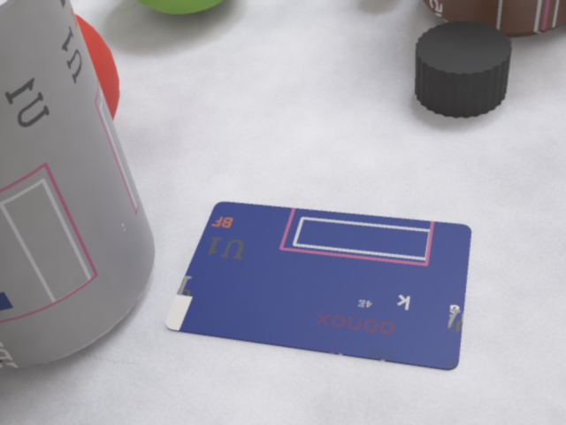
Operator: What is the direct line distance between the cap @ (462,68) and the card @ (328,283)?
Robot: As the crow flies, the cap @ (462,68) to the card @ (328,283) is 0.094 metres.
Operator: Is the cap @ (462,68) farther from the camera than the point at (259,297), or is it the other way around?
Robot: Of the pair the cap @ (462,68) and the point at (259,297), the one farther out is the cap @ (462,68).
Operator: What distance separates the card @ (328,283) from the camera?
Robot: The camera is separated from the card @ (328,283) by 0.225 metres.
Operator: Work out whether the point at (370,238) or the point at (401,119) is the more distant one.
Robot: Of the two, the point at (370,238) and the point at (401,119), the farther is the point at (401,119).
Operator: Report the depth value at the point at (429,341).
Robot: In this image, the depth of the point at (429,341) is roughly 0.207 metres.
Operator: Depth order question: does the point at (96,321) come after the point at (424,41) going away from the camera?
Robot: No
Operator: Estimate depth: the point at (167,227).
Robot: The point at (167,227) appears at a camera distance of 0.251 metres.
